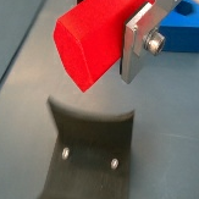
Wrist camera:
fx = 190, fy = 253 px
how far behind pixel <136, 0>, depth-wise, is the fixture at pixel <88, 167>?
A: 361 millimeters
B: 78 millimeters
C: 168 millimeters
D: 36 millimeters
Answer: C: 168 millimeters
From the camera, how far is pixel <45, 103>?
A: 354 millimeters
B: 173 millimeters
Answer: A: 354 millimeters
How far does the camera sit from pixel <76, 173>?
A: 284 millimeters
B: 195 millimeters
Answer: A: 284 millimeters
How far is pixel <120, 178> from where the picture was taken?
A: 276 millimeters
B: 126 millimeters
C: 605 millimeters
D: 1325 millimeters
Answer: A: 276 millimeters
So how far away from us is pixel <188, 89> in this picture?
A: 348 millimeters
B: 100 millimeters
C: 650 millimeters
D: 186 millimeters
Answer: A: 348 millimeters
